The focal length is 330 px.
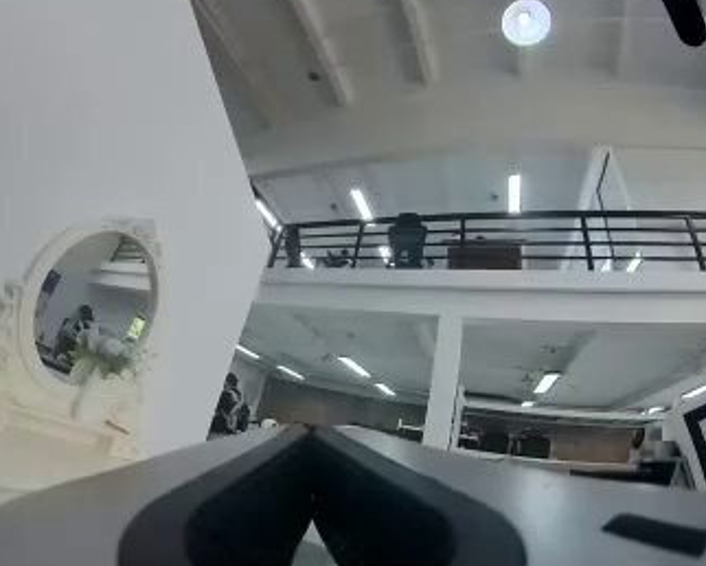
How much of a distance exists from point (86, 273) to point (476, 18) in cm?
502.5

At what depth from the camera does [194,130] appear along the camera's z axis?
1.31 m

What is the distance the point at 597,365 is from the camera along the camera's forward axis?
3.51 metres

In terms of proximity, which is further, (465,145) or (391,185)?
(391,185)

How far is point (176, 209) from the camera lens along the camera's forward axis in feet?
4.14

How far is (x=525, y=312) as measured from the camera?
116.87 inches

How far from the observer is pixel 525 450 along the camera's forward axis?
100.83 inches

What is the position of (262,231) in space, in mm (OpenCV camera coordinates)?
(-527, -300, 1860)

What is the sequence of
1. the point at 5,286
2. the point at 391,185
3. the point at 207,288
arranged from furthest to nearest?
the point at 391,185 → the point at 207,288 → the point at 5,286

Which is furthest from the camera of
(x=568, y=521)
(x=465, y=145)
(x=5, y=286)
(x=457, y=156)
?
(x=457, y=156)

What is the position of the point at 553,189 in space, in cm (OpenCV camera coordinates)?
(318.1, -141.7, 480.8)

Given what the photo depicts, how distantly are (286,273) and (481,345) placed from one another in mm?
2555

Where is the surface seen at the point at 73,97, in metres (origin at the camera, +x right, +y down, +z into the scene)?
(-0.923, -0.624, 0.783)

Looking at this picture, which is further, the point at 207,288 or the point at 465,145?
the point at 465,145

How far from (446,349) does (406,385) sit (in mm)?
2865

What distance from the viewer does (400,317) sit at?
3.47 metres

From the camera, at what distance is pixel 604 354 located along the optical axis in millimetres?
3259

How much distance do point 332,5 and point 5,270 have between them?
15.876 ft

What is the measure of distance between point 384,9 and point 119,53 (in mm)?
4099

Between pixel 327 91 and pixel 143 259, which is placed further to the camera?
pixel 327 91

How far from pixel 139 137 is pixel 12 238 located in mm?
611

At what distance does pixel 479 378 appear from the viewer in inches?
182.62

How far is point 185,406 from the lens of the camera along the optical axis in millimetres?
1360
